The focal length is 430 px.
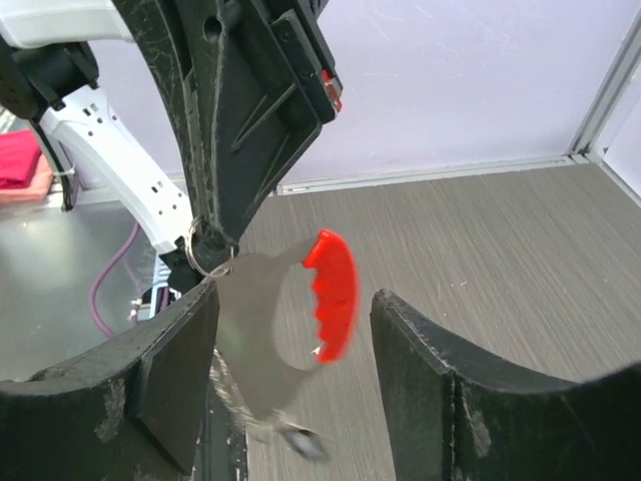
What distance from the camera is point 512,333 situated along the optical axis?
59.7cm

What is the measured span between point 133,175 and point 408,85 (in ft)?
1.70

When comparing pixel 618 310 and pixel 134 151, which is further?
pixel 618 310

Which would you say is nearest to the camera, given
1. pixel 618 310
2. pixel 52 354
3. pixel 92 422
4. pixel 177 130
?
pixel 92 422

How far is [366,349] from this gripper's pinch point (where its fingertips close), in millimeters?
451

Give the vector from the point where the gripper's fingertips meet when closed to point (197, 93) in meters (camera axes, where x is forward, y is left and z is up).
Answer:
(0.018, 0.038, 0.077)

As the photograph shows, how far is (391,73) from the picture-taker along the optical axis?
755 mm

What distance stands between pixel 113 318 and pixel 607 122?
95.6 centimetres

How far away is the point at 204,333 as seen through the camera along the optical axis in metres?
0.13

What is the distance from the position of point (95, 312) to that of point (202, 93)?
540 millimetres

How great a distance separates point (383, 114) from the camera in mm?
813

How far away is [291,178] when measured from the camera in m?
0.87

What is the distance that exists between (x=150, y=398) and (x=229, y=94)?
120mm

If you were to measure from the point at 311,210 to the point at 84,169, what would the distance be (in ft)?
1.40

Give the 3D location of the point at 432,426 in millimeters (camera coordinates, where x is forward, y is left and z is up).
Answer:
(83, -21, -36)

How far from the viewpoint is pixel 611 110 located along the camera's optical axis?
0.85m

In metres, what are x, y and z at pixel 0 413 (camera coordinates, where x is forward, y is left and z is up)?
(0.044, 0.035, -0.019)

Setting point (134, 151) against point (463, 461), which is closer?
point (463, 461)

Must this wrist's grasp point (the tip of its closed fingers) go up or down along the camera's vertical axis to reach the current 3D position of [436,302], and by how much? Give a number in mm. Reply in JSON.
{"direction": "down", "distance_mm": 69}

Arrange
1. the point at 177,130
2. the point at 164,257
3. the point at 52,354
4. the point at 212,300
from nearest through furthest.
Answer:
the point at 212,300 < the point at 177,130 < the point at 164,257 < the point at 52,354

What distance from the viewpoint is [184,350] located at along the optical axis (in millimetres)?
108

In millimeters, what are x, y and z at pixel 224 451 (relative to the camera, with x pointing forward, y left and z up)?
(483, 109, -240)

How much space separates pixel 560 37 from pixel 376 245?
1.580 ft

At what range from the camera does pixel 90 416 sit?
59mm

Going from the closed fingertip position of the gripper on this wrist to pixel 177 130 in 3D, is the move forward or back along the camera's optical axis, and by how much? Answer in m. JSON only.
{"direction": "forward", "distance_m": 0.023}

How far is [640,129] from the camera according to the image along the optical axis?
80.7 cm

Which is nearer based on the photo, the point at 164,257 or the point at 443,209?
the point at 164,257
